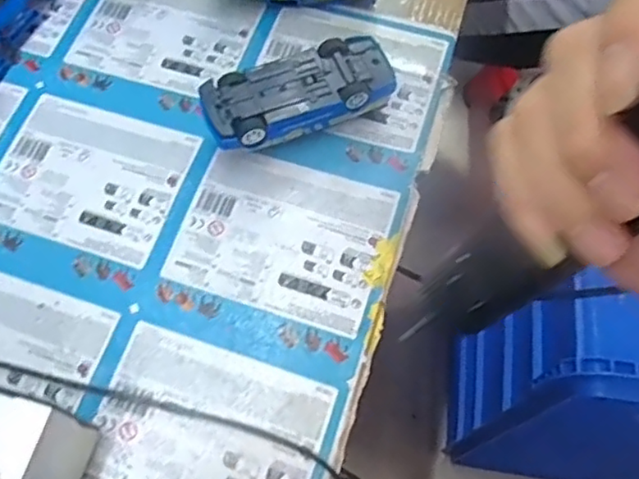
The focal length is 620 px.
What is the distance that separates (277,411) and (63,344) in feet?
0.467

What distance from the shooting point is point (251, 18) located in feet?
1.622

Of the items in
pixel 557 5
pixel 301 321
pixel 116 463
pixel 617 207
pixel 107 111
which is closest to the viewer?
pixel 617 207

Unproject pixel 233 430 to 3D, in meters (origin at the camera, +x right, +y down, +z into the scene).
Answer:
(-0.051, 0.112, 0.358)

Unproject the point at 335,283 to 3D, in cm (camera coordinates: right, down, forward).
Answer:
(1.0, 2.8, 40.0)

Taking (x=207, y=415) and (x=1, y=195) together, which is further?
(x=1, y=195)

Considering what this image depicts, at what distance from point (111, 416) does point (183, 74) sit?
0.258 metres

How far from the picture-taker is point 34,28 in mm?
488

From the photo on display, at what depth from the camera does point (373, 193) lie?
43.1 cm

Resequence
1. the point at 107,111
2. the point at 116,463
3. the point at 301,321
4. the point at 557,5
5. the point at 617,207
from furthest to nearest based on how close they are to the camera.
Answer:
the point at 557,5, the point at 107,111, the point at 301,321, the point at 116,463, the point at 617,207

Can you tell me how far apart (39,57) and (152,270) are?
0.210 meters

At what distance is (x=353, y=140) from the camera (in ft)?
1.471

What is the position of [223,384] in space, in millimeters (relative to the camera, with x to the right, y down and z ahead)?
(-58, 88, 370)

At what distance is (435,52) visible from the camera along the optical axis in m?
0.486

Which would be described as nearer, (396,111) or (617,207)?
(617,207)

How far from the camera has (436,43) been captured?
49.1cm

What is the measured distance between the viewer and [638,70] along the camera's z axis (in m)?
0.158

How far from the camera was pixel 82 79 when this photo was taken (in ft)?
1.526

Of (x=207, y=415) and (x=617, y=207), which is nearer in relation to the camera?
(x=617, y=207)

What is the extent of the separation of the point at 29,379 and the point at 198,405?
0.353ft

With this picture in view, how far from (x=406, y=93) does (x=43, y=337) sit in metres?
0.307

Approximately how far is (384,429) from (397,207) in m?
0.695

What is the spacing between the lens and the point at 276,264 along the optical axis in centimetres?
40.2
